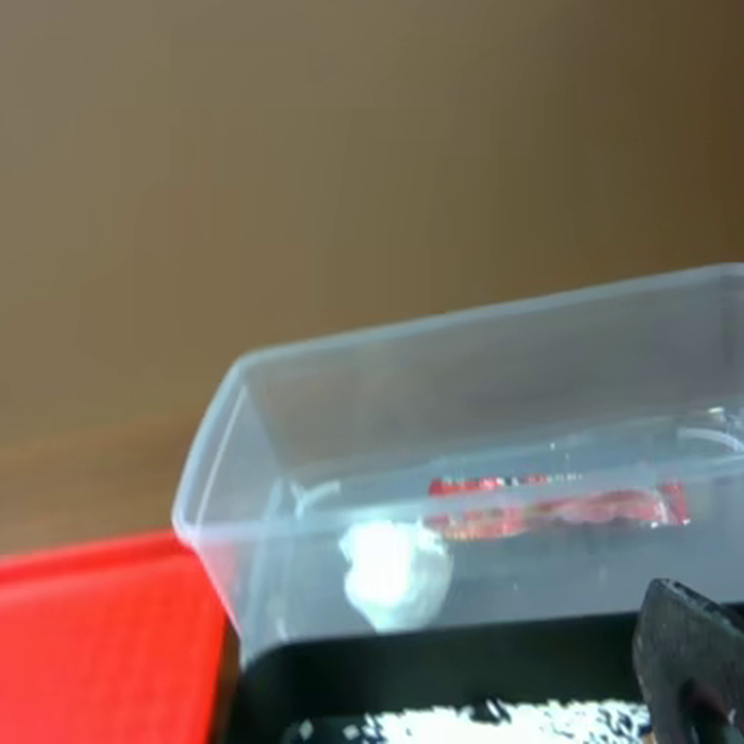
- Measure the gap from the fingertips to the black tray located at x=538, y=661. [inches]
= 9.3
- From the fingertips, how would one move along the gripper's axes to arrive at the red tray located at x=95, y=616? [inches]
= 4.9 to the left, 9.5 down and 9.4 forward
